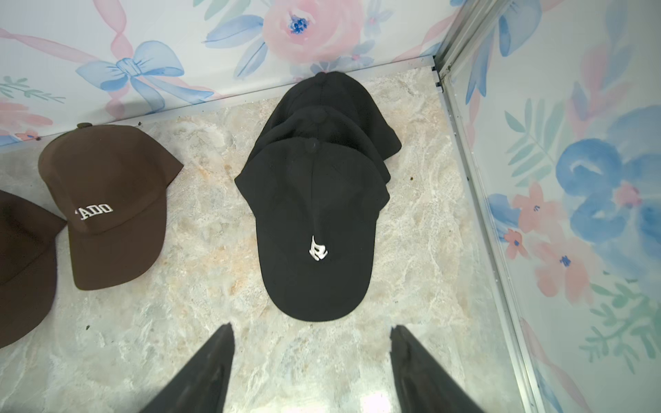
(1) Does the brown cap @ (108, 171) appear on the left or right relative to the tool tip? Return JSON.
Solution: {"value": "left"}
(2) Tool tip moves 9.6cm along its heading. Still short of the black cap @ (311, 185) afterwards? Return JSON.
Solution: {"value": true}
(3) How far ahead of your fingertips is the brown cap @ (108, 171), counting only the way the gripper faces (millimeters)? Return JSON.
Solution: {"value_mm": 235}
